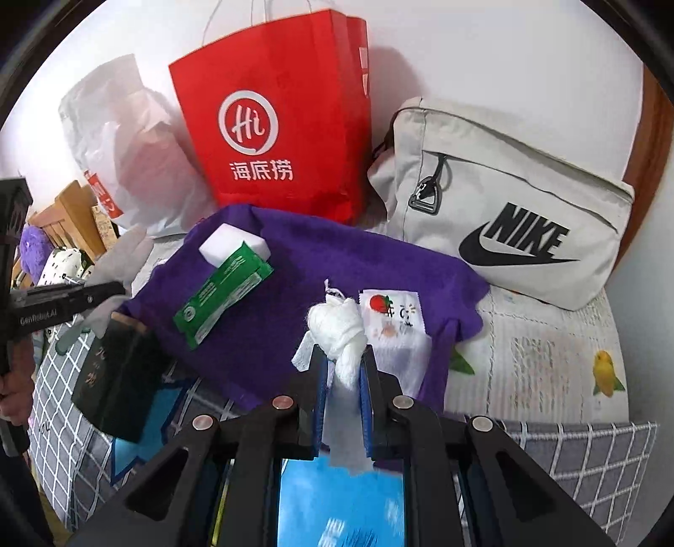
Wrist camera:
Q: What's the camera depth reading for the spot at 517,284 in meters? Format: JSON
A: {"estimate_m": 0.24}
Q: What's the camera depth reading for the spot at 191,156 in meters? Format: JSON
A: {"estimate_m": 0.34}
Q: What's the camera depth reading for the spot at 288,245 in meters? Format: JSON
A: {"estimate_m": 0.32}
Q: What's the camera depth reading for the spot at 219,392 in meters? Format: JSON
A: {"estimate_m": 0.21}
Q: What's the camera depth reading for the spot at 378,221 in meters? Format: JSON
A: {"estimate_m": 0.35}
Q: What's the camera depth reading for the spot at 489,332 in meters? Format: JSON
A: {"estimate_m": 0.23}
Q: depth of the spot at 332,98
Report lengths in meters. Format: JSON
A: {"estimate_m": 0.20}
